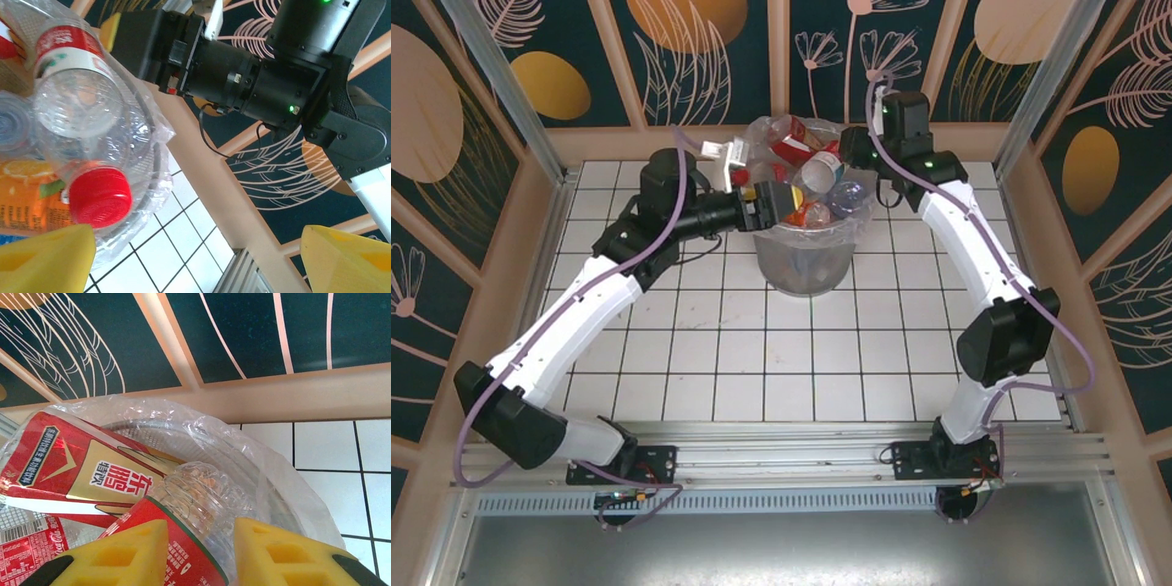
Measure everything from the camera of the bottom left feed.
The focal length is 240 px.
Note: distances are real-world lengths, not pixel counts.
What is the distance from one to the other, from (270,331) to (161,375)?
0.200 metres

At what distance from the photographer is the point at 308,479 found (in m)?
0.397

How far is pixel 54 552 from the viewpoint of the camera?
0.171 meters

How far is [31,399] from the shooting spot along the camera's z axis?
22.81 inches

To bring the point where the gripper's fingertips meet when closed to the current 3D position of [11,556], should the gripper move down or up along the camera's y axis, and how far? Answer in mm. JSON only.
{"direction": "down", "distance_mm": 42}

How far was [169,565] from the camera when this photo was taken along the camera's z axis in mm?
96

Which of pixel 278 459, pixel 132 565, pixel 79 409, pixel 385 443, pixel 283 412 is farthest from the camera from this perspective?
pixel 283 412

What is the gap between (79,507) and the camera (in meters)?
0.145

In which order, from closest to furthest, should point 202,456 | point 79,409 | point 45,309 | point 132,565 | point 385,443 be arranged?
point 132,565
point 202,456
point 79,409
point 45,309
point 385,443

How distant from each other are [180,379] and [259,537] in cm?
39.2

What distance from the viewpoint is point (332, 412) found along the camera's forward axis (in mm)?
437

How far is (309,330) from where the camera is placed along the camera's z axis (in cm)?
31.3

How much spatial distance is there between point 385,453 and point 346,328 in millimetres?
209

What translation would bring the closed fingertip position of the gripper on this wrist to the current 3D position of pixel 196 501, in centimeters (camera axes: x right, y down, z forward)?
(-0.2, -0.7, 2.0)

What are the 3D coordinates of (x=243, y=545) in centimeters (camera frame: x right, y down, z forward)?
(1.5, 3.3, 7.7)

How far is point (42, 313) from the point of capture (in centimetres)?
36.1

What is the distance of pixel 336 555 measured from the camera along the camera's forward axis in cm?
6.2

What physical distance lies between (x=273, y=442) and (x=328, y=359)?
0.166 metres

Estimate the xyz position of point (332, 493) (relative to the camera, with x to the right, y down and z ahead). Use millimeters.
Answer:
(215, 80, 374)

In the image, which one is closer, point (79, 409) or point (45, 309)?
point (79, 409)

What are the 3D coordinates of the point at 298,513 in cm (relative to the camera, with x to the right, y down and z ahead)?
(5.1, 3.5, 11.8)

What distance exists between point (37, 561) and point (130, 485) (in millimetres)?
86

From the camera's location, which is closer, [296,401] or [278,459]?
[278,459]

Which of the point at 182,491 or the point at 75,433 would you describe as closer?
the point at 182,491

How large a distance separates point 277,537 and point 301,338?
326mm

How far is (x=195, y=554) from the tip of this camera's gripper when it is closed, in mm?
13

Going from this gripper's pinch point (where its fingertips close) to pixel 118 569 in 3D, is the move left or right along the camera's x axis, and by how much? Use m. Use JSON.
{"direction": "left", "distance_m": 0.021}
